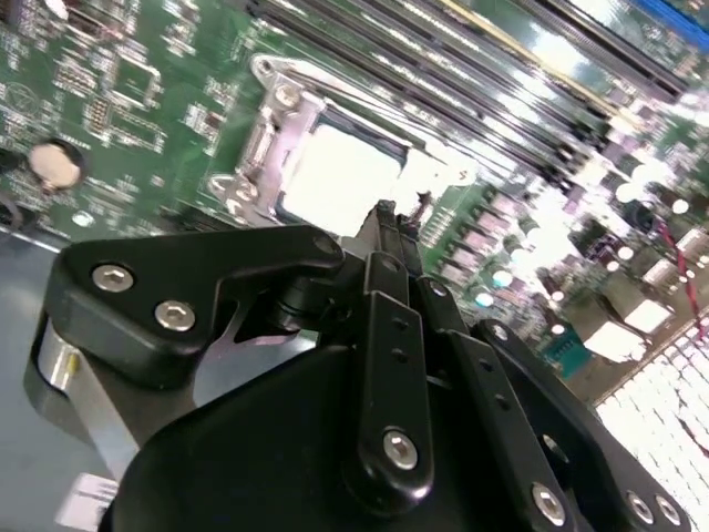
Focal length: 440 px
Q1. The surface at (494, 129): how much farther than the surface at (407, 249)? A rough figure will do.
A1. About 4 cm.

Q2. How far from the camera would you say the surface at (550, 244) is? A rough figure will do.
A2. About 21 cm.

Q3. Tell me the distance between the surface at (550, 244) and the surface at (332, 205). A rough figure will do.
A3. About 11 cm.

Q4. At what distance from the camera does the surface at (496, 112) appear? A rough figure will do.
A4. About 18 cm.

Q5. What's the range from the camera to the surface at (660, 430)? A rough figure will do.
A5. About 19 cm.

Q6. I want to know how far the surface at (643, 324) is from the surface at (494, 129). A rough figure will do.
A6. About 11 cm.

